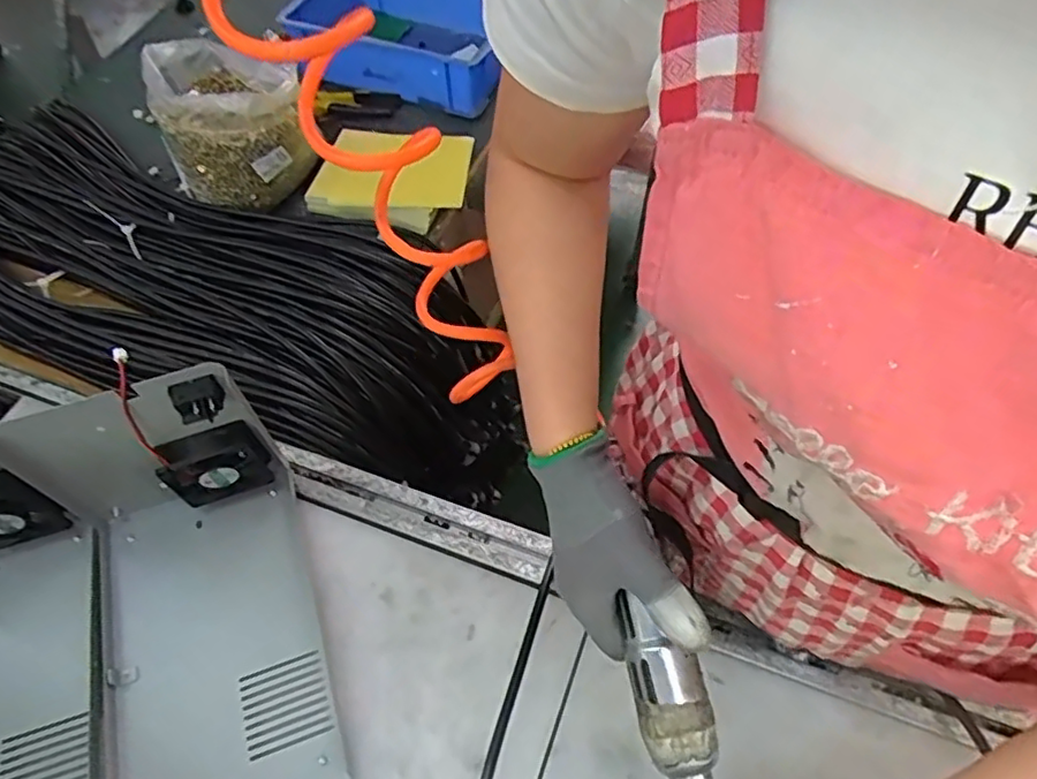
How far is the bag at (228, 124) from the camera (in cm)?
79.3
